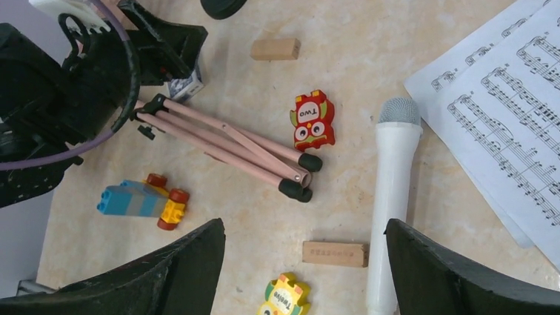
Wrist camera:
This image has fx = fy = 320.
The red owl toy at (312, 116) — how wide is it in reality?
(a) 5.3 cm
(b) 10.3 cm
(a)
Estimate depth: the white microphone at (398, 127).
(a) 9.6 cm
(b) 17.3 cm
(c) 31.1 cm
(c)
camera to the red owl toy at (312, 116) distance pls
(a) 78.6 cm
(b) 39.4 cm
(b)
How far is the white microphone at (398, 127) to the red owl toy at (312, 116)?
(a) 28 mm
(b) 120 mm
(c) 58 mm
(b)
